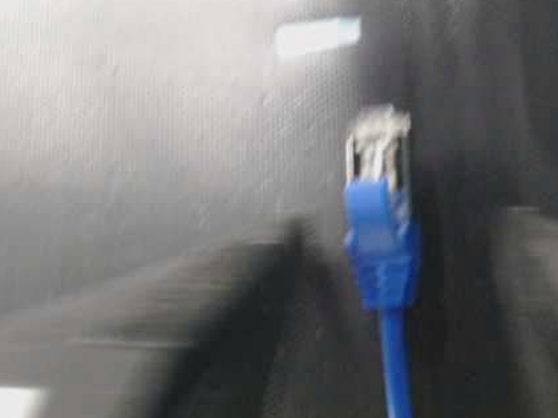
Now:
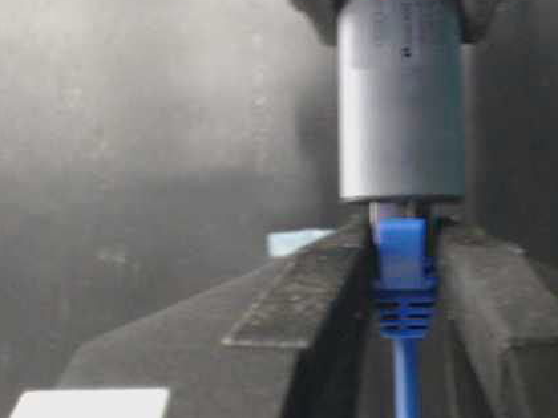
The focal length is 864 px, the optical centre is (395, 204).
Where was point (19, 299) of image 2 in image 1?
out of view
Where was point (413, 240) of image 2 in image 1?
moved
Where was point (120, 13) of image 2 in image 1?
out of view
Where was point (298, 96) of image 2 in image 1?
out of view
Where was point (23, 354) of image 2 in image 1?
out of view
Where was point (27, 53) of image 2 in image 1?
out of view
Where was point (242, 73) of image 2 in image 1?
out of view
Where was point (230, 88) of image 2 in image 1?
out of view
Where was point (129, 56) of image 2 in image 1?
out of view
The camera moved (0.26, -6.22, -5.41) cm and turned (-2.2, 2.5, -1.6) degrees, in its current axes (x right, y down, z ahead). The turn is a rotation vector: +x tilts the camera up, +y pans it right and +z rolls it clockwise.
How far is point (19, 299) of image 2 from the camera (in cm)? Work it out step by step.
Match in image 1: out of view, so can't triangulate
Depth ≈ 23.2 cm
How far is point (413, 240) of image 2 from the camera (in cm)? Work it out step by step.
Match in image 1: it moved, so can't triangulate
Depth ≈ 15.5 cm
